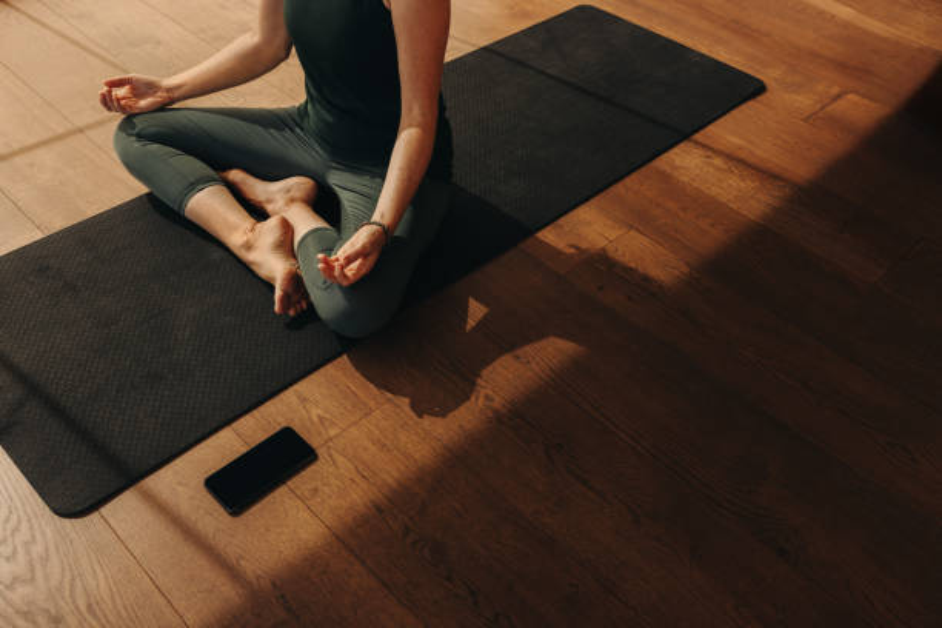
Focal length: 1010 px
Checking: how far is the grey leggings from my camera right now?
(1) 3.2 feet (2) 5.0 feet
(2)
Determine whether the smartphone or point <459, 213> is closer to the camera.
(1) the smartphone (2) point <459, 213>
(1)
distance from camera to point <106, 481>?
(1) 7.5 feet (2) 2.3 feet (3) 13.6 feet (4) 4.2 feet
(4)
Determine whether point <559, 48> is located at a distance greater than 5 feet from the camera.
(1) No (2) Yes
(2)
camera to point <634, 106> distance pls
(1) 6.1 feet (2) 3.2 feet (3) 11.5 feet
(1)
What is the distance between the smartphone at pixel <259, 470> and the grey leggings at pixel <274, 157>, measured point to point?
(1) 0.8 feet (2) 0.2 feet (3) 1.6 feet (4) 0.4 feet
(3)
